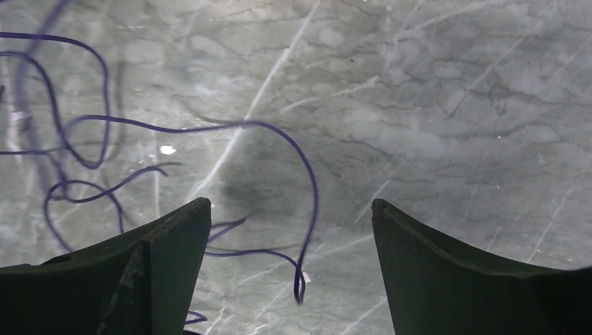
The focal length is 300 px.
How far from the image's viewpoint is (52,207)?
179 mm

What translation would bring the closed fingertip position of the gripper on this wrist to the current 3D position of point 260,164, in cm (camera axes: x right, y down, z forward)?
(-1.5, -2.0, 0.6)

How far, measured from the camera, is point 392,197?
15.5cm

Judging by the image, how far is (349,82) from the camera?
135 mm

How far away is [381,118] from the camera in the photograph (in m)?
0.140

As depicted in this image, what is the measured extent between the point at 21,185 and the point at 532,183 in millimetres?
276

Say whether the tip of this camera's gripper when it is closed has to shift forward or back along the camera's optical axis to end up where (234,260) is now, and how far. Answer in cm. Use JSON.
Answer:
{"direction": "forward", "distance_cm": 3.2}

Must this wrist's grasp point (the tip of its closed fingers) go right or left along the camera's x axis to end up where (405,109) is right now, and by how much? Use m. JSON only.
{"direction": "right", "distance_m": 0.053}

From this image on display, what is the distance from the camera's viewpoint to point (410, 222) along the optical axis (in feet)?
0.357

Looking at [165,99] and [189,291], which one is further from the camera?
[165,99]

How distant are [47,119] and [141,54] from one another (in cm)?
6.7

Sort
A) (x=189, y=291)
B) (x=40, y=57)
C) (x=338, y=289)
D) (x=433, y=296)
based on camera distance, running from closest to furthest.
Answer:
(x=433, y=296), (x=189, y=291), (x=40, y=57), (x=338, y=289)

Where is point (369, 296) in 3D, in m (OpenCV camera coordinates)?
(0.041, 0.079, 0.182)

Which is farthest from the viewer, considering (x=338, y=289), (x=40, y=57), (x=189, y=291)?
(x=338, y=289)

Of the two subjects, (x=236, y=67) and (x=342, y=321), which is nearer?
(x=236, y=67)

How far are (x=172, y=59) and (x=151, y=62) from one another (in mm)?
10

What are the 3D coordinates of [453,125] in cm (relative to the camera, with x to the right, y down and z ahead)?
(7.0, -1.8, 13.8)

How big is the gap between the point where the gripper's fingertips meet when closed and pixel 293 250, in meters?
0.039

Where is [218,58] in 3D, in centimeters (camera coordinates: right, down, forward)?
(-3.7, -4.9, 13.6)

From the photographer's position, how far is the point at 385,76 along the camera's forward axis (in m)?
0.133

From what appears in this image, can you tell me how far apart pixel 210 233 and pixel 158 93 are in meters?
0.081

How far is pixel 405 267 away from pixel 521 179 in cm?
8.9

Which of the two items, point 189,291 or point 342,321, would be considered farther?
point 342,321

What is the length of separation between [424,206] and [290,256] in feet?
0.261

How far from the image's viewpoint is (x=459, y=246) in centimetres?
8.6

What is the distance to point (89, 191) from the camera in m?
0.172

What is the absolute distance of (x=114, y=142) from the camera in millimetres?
158
